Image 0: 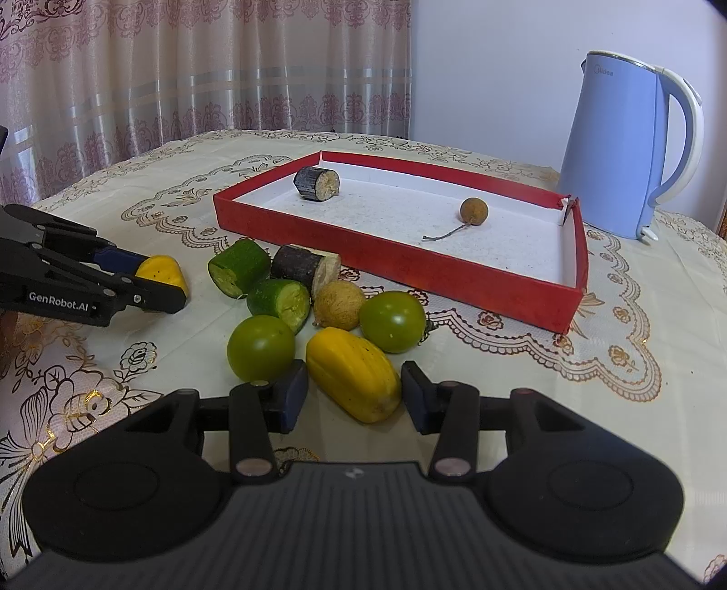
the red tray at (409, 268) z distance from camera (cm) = 22.2
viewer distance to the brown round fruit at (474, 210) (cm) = 29.7
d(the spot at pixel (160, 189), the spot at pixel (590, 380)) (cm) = 54.7
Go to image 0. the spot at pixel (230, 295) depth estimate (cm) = 22.2
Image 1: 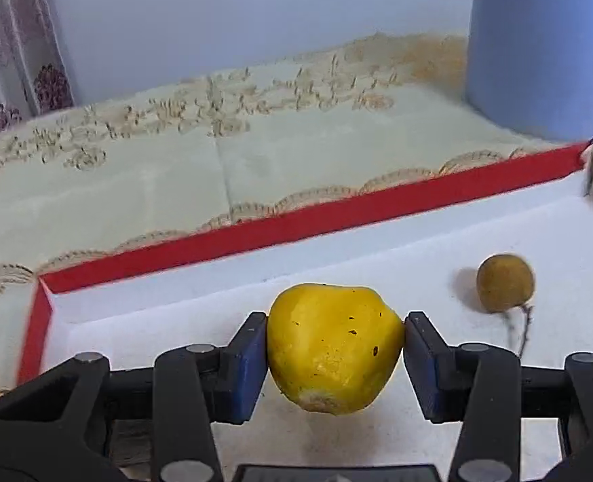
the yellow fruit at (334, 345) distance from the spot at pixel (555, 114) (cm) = 29.8
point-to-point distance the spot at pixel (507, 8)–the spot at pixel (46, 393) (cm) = 35.8
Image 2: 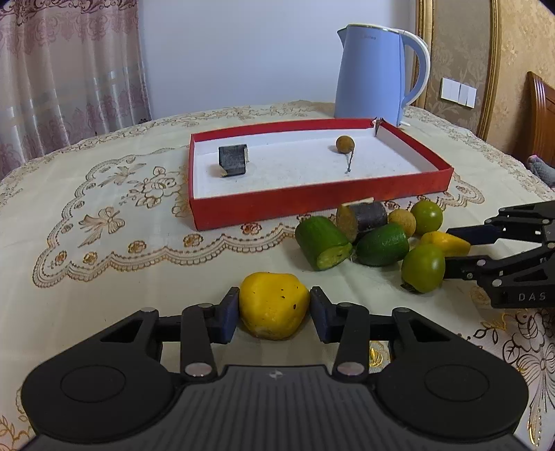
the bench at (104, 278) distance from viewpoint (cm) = 18.1
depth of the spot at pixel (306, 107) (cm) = 60.3
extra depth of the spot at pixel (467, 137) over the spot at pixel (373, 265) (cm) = 34.5
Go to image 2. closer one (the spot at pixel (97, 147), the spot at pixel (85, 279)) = spot at pixel (85, 279)
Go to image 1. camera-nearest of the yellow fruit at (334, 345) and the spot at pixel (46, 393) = spot at pixel (46, 393)
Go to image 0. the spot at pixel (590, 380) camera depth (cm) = 16.0
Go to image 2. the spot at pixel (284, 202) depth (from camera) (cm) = 23.2
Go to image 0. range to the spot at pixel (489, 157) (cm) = 57.3
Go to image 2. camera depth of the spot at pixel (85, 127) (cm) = 75.8
